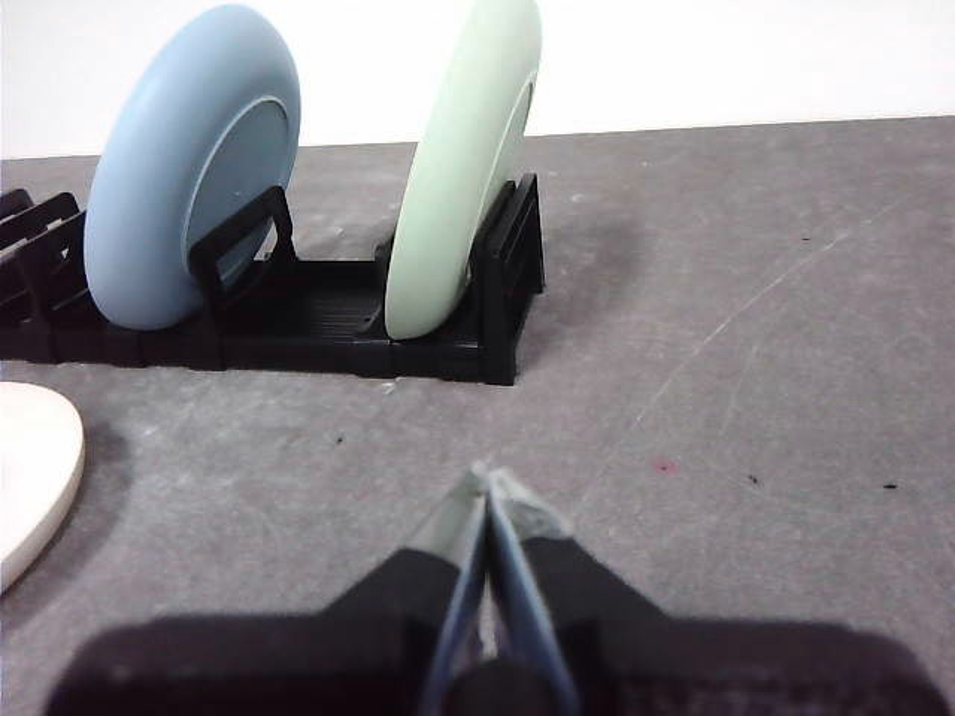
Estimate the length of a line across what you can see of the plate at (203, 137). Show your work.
Real size ≈ 18.1 cm
Opposite edges: (92, 298), (281, 37)
Size in pixels = √((281 - 92)² + (298 - 37)²) = 322 px
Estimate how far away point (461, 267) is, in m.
0.325
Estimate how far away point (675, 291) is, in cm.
43.2
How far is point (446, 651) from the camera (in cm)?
8.2
